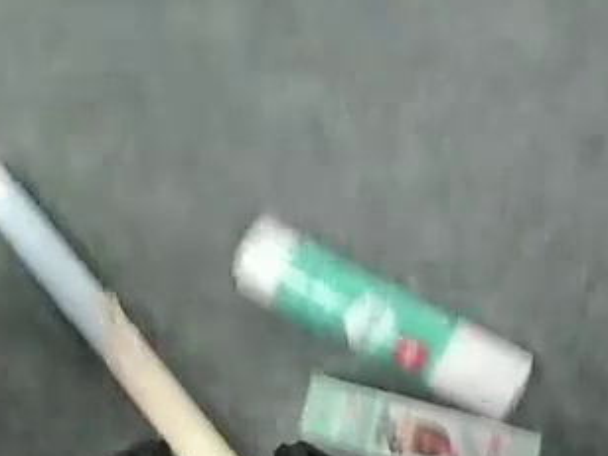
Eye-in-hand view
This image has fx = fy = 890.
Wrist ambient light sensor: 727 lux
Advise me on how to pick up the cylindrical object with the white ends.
Grip it gently across the middle of its barrel, since it is round and could roll away.
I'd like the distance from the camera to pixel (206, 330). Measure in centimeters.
24.9
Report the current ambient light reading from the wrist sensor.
The wrist ambient light sensor reads 727 lux.
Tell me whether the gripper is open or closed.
The gripper appears to be open, with a gap between the two dark tips at the bottom edge.
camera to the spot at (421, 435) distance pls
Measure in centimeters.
22.3
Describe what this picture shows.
A green and white glue stick lies on a grey surface beside a small printed green and white block-shaped item, with a long pale blue and tan stick-like object to the left and dark gripper tips at the bottom edge.
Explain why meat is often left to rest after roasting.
Resting helps the meat hold on to its juices, so less runs out when it is carved.
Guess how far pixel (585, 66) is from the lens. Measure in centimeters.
29.9
